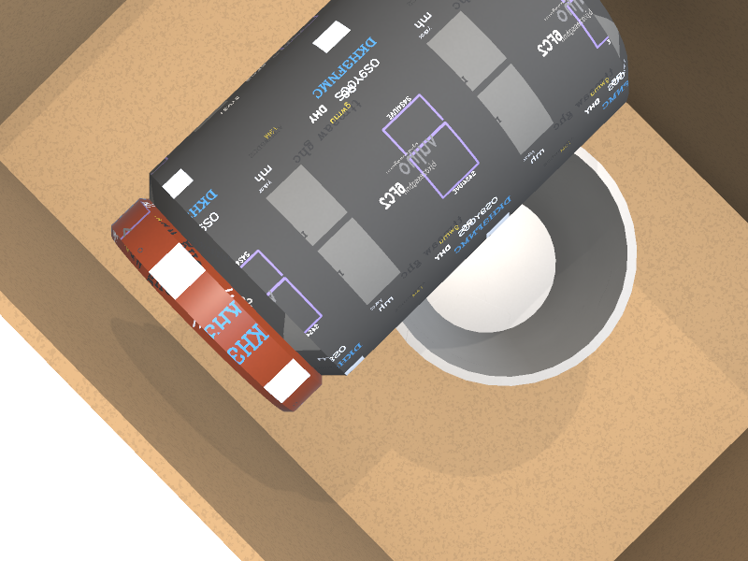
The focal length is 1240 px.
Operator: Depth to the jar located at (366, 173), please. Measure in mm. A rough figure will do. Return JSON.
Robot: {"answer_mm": 322}
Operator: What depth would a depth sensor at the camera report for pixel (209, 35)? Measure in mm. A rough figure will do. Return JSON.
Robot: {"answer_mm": 491}
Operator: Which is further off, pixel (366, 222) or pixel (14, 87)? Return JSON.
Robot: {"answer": "pixel (14, 87)"}
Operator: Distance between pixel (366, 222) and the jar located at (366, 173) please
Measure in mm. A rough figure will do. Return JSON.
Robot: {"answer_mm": 13}
